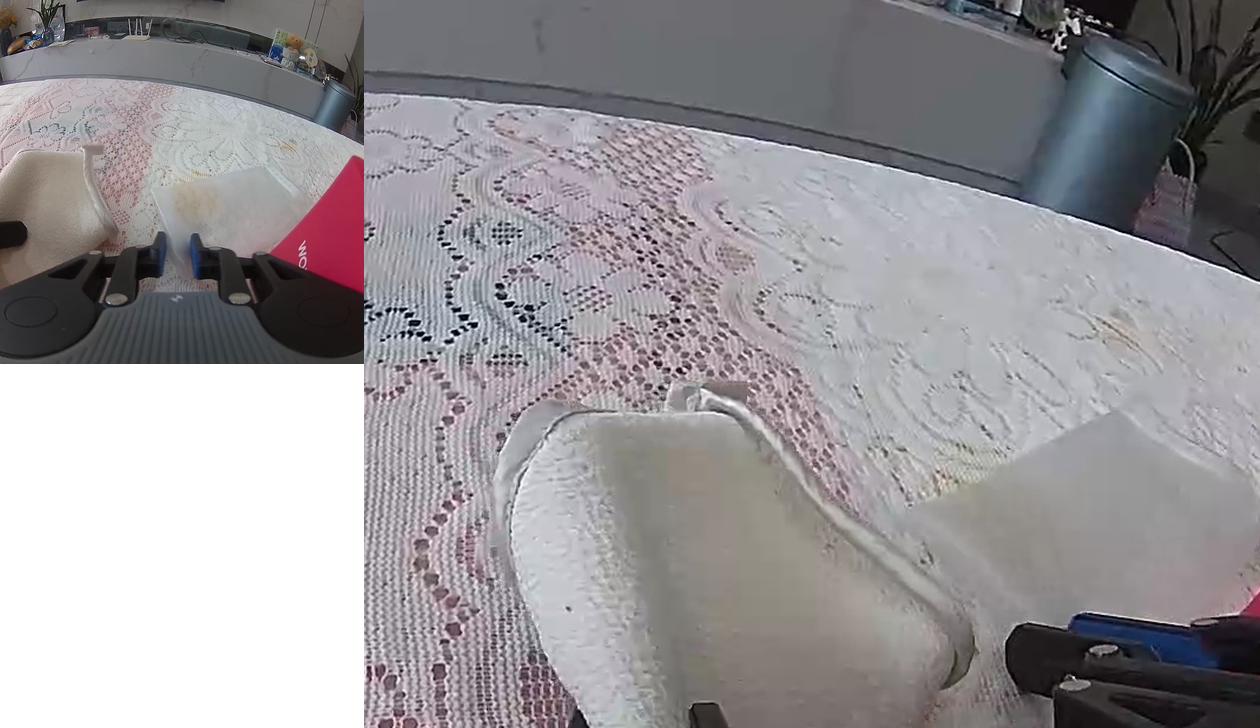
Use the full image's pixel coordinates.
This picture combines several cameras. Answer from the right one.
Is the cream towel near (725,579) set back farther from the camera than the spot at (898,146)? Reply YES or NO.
NO
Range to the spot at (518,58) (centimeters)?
It's 147.2 cm away.
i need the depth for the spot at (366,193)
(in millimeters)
Somewhere near 315 mm.
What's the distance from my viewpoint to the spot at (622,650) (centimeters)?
Estimated at 13.0 cm.
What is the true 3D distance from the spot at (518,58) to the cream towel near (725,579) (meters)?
Straight line: 1.522 m.
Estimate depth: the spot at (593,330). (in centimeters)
Estimated at 29.1 cm.
